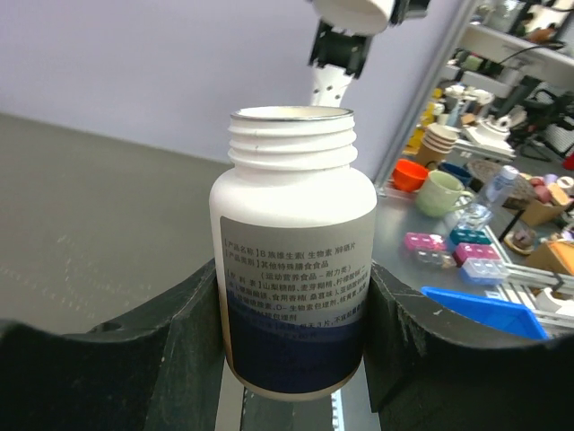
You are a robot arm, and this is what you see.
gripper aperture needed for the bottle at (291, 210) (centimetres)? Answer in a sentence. The estimated width of the bottle at (291, 210) is 4.5 centimetres.
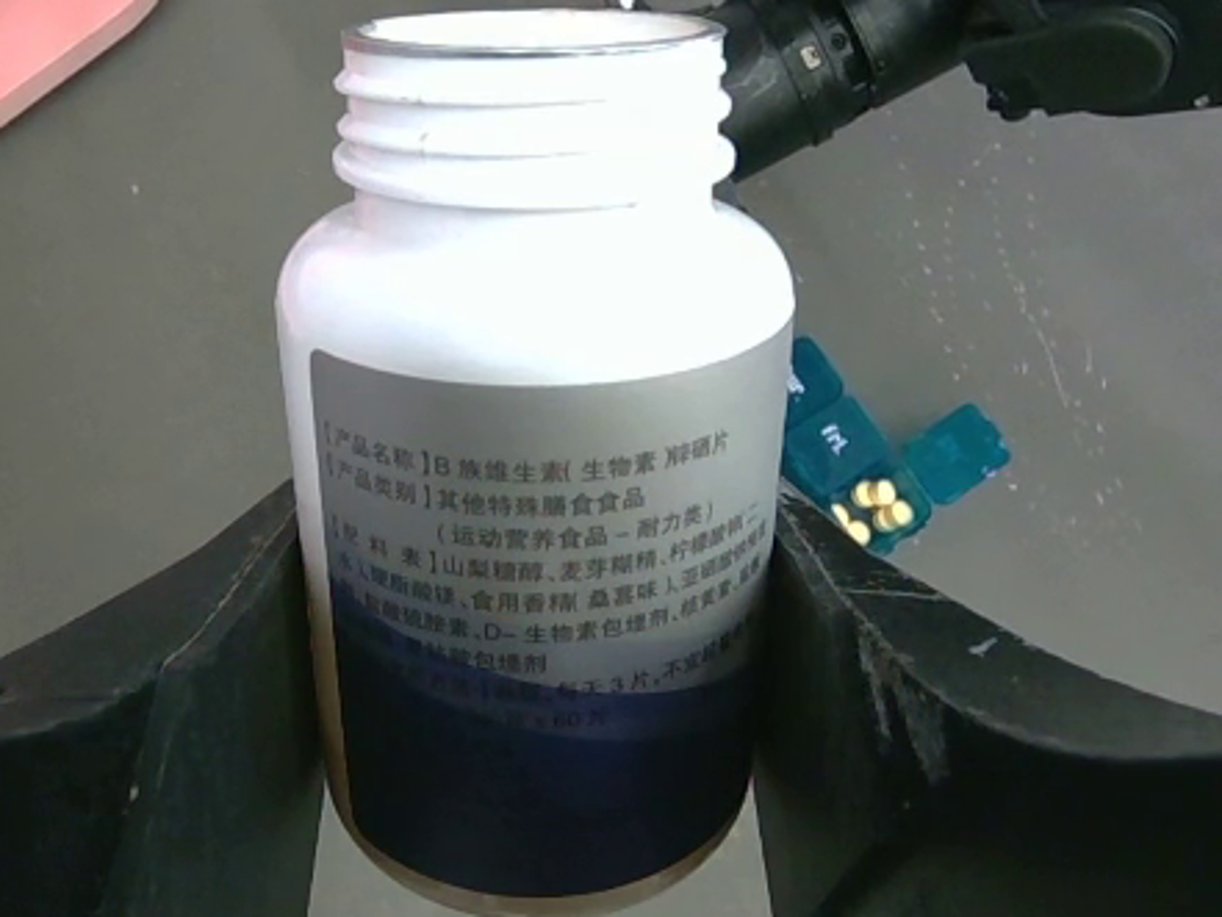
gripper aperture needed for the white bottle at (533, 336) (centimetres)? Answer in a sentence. The estimated width of the white bottle at (533, 336) is 4.6 centimetres.
